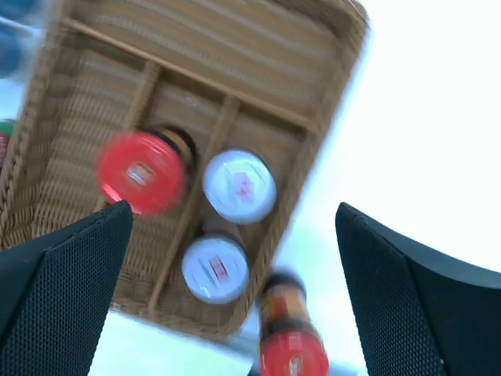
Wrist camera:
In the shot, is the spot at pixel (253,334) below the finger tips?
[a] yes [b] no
a
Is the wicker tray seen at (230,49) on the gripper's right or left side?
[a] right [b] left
b
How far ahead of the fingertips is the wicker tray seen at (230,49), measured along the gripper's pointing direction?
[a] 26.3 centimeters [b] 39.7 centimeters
a
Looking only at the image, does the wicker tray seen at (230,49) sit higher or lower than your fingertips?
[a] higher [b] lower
a
